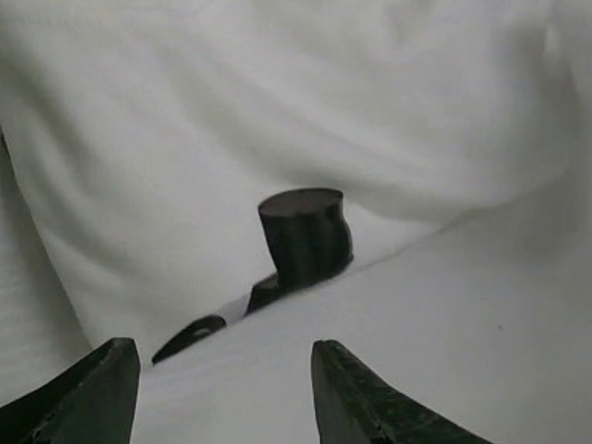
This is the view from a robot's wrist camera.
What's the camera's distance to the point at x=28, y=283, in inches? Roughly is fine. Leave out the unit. 7
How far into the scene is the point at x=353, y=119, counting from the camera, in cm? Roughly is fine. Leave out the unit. 23
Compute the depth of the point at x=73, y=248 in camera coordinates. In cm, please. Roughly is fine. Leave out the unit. 17
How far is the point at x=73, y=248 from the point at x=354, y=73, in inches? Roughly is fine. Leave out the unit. 5
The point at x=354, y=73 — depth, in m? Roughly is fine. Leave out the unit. 0.23
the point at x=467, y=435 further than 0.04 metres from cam yes
